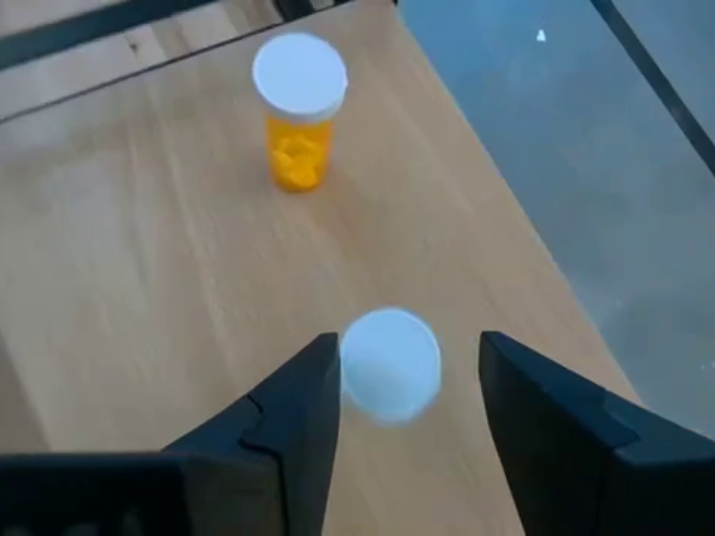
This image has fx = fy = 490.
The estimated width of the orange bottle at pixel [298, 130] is two centimetres.
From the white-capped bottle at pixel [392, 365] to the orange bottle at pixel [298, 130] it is eight centimetres.
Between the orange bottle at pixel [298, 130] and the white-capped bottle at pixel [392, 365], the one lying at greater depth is the orange bottle.
